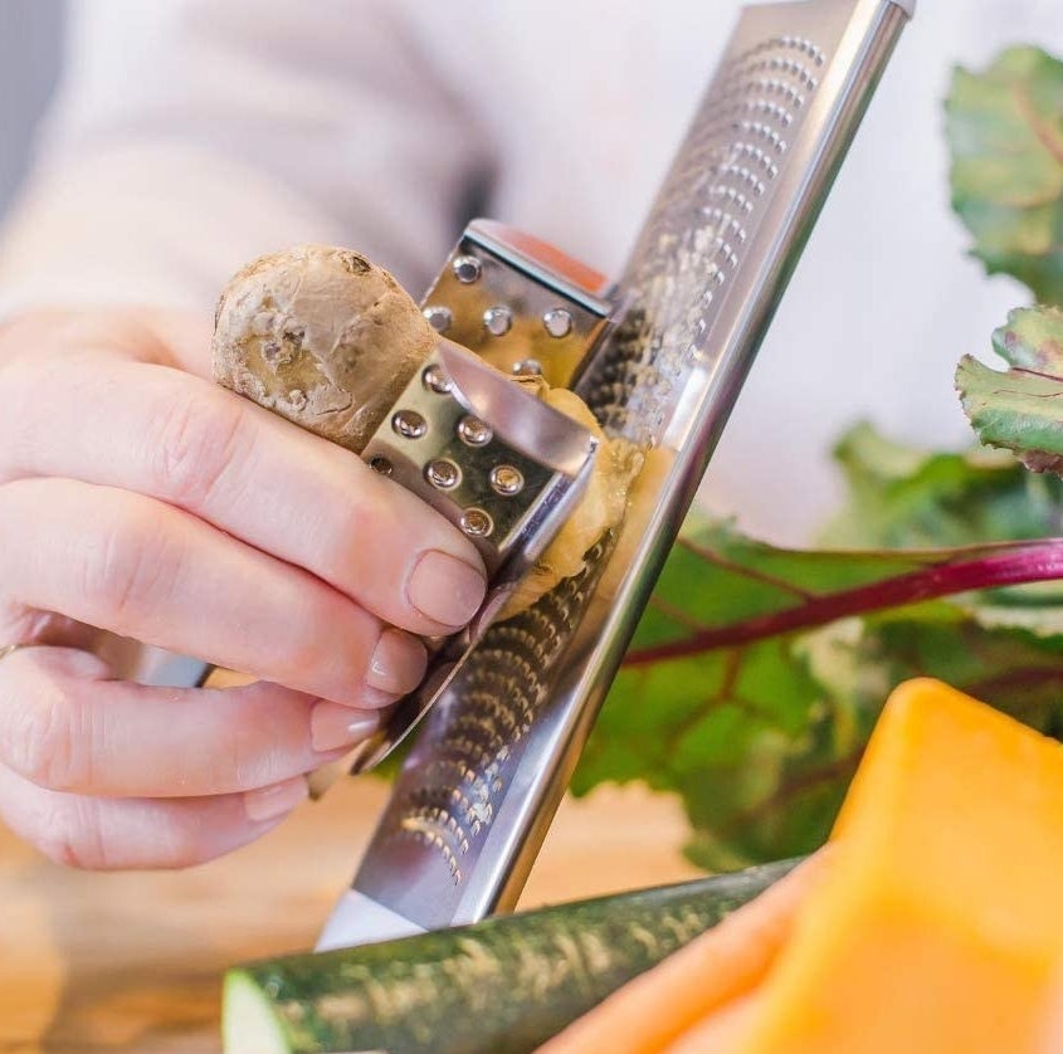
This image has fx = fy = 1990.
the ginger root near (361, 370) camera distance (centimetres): 30.4
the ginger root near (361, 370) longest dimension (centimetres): 7.0
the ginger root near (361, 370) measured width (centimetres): 2.4
